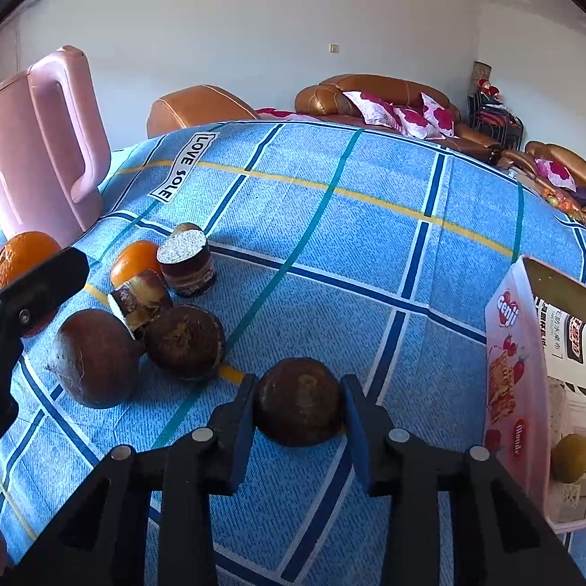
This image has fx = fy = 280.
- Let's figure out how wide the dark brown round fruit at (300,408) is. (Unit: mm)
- About 34 millimetres.
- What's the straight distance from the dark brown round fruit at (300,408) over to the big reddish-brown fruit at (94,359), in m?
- About 0.087 metres.
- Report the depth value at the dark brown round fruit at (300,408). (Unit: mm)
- About 98 millimetres.
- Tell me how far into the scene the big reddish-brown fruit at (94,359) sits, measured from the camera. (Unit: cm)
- About 9.1 centimetres.
